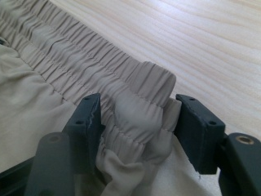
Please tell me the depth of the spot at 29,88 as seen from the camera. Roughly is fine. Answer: 13 centimeters
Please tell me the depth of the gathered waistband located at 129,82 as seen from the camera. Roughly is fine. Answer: 10 centimeters
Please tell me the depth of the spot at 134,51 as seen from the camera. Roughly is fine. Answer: 15 centimeters
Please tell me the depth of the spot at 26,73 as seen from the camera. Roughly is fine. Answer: 13 centimeters
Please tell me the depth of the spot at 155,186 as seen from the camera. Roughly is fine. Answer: 9 centimeters
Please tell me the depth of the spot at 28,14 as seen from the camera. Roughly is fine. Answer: 16 centimeters
